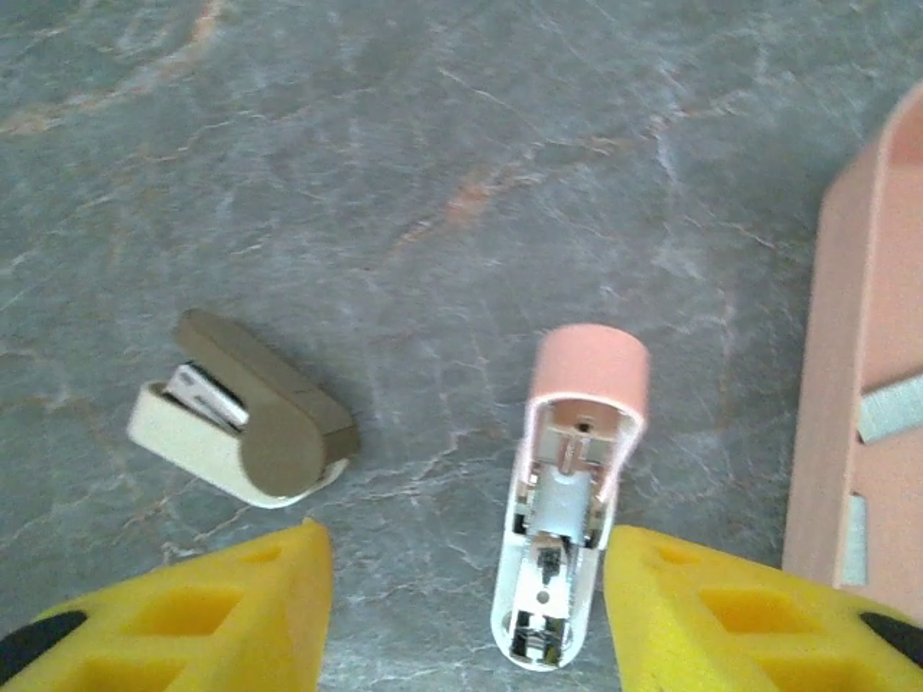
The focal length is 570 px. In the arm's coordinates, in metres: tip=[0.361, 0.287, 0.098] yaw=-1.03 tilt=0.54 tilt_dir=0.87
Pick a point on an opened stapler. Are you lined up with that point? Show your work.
Opened stapler: at (570, 490)
Going straight down, the gripper lands at: (509, 487)
Offset right in the picture ≈ 0.016 m
Offset up in the picture ≈ -0.001 m
Picture right, in the arm's axes = (cos(yaw), sin(yaw)) = (cos(-1.03), sin(-1.03)) = (0.515, -0.857)
Picture up, in the arm's axes = (-sin(yaw), cos(yaw)) = (0.857, 0.515)
Move = offset right × picture right + offset up × picture up = 0.016 × (0.515, -0.857) + (-0.001) × (0.857, 0.515) = (0.007, -0.014) m
Goal = tip + move = (0.361, 0.287) + (0.007, -0.014) = (0.368, 0.273) m
Length of the move = √(0.007² + (-0.014)²) = 0.016 m
Lined up (within 0.02 m)? 0.016 < 0.02, so yes
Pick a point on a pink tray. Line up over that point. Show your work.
Pink tray: at (866, 289)
Going straight down, the gripper lands at: (509, 487)
Offset right in the picture ≈ 0.078 m
Offset up in the picture ≈ 0.048 m
Picture right, in the arm's axes = (cos(yaw), sin(yaw)) = (cos(-1.03), sin(-1.03)) = (0.515, -0.857)
Picture up, in the arm's axes = (-sin(yaw), cos(yaw)) = (0.857, 0.515)
Move = offset right × picture right + offset up × picture up = 0.078 × (0.515, -0.857) + 0.048 × (0.857, 0.515) = (0.081, -0.042) m
Goal = tip + move = (0.361, 0.287) + (0.081, -0.042) = (0.442, 0.245) m
Length of the move = √(0.081² + (-0.042)²) = 0.091 m
Lined up to begin with (within 0.02 m)? 0.091 ≥ 0.02, so no
